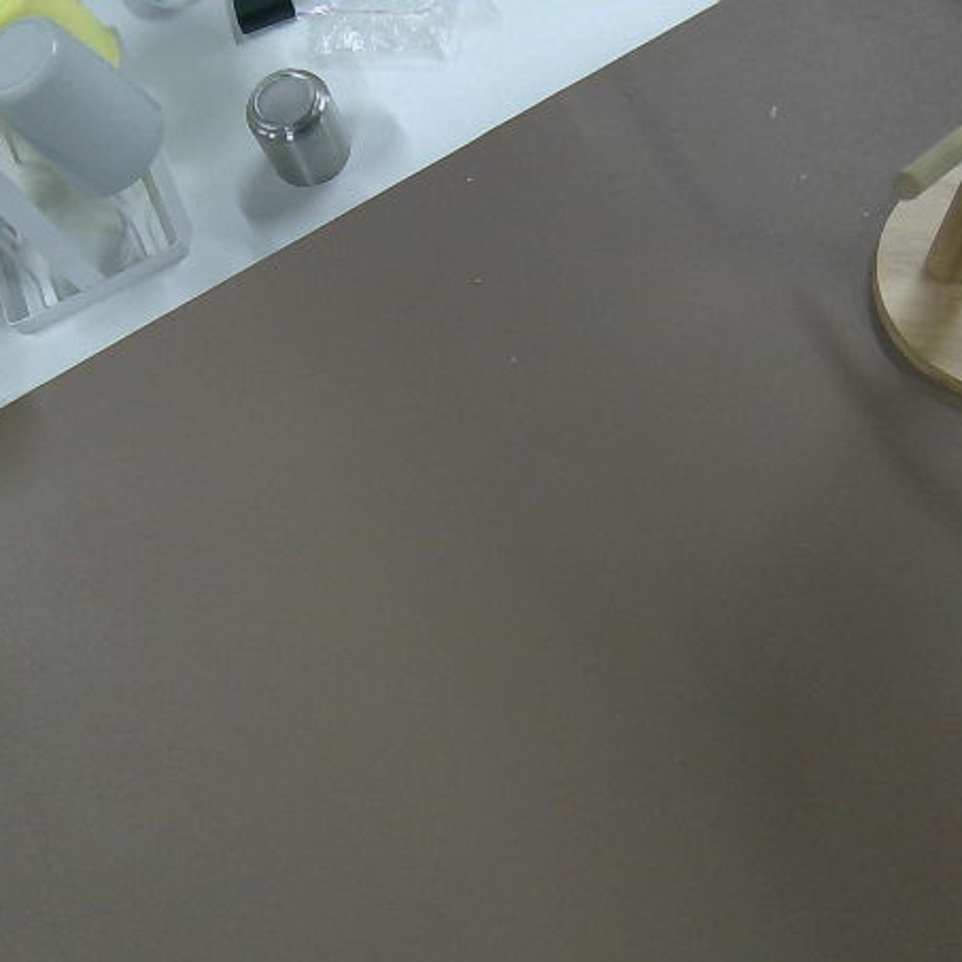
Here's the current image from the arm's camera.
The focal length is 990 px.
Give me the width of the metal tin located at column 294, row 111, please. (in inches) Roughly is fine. 2 in
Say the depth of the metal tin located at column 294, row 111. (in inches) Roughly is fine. 25 in
